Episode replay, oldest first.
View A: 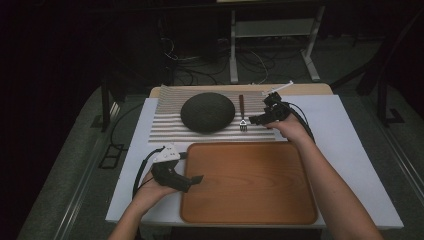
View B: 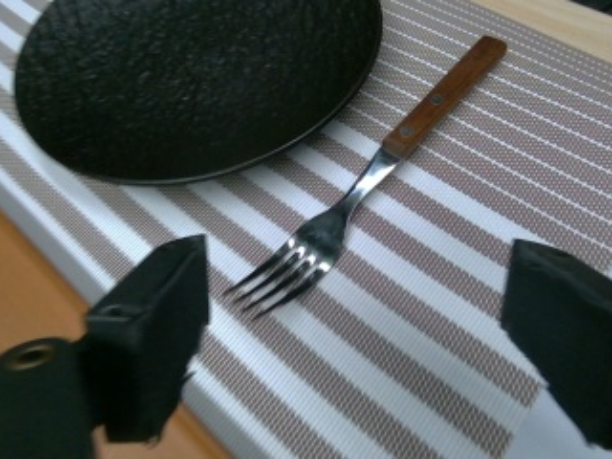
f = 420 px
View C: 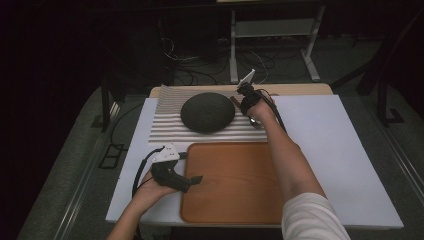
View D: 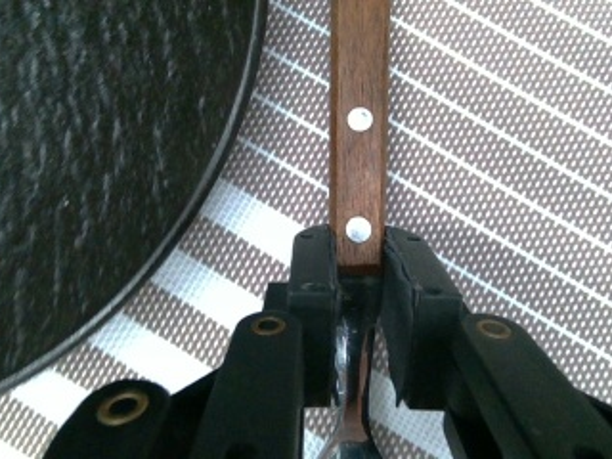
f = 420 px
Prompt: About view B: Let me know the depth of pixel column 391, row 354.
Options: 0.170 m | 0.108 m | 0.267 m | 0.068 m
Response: 0.170 m

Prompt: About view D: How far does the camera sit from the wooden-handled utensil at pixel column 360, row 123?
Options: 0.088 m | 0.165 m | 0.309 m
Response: 0.088 m

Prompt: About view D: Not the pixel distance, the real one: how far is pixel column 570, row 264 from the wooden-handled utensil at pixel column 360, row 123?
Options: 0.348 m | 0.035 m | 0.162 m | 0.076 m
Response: 0.076 m

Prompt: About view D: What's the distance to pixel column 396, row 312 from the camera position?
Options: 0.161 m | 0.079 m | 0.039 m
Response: 0.079 m

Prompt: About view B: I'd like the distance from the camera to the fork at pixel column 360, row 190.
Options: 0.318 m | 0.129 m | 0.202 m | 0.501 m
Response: 0.202 m

